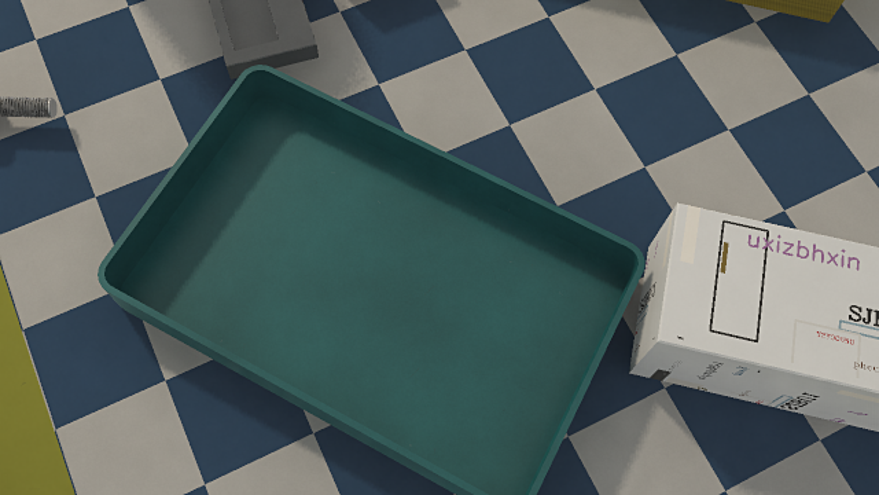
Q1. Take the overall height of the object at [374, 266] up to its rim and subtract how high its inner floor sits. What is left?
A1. 2.3 cm.

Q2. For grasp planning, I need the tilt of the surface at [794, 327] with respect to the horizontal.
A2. 0°.

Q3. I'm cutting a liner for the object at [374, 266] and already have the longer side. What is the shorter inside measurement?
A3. 12.6 cm.

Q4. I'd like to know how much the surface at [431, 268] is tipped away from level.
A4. 0°.

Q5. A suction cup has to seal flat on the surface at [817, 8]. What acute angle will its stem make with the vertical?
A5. 90°.

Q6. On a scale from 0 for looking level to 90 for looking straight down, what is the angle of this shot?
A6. 68°.

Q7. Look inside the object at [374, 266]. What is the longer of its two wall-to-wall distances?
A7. 20.6 cm.

